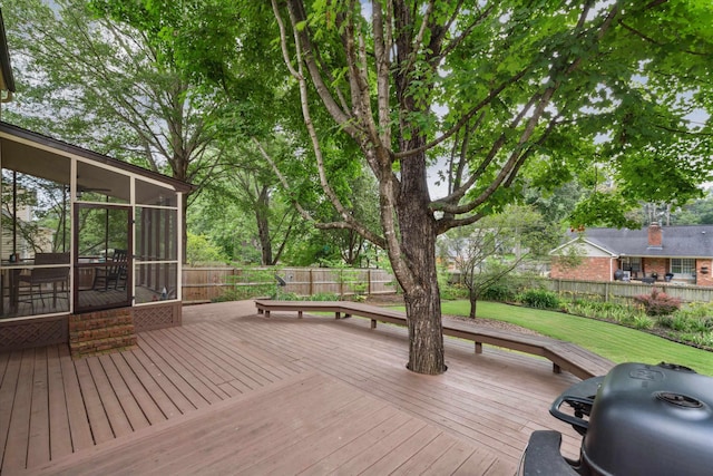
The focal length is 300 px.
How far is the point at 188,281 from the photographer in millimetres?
9070

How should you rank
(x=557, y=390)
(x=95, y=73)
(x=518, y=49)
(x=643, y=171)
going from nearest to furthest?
1. (x=518, y=49)
2. (x=557, y=390)
3. (x=643, y=171)
4. (x=95, y=73)

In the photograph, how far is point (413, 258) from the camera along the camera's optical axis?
3629 mm

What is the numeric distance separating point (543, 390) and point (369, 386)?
190 centimetres

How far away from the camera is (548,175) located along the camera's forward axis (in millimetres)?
4129

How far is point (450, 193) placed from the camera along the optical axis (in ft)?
12.5

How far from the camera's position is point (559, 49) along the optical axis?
2.51m

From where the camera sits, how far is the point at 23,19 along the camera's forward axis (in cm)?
809

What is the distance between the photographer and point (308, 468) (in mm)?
1991

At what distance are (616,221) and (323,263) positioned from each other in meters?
11.1

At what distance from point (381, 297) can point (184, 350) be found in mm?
9277

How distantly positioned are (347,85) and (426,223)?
245cm

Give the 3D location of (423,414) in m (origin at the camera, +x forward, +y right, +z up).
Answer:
(2.76, 0.62, -1.61)

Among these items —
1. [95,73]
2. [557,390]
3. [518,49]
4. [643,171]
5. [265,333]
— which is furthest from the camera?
[95,73]

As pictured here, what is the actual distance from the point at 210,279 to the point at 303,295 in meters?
3.29

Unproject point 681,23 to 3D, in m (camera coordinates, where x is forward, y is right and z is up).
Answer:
(2.53, 2.72, 1.79)

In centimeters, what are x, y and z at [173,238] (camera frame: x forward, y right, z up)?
(642, -390, 0)

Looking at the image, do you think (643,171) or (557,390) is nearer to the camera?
(557,390)

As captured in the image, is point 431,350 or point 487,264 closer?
point 431,350

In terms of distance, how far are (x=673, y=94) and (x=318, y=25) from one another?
4.88 metres

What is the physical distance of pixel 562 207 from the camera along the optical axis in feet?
67.5

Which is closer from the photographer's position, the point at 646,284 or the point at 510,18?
the point at 510,18

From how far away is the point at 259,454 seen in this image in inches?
83.7
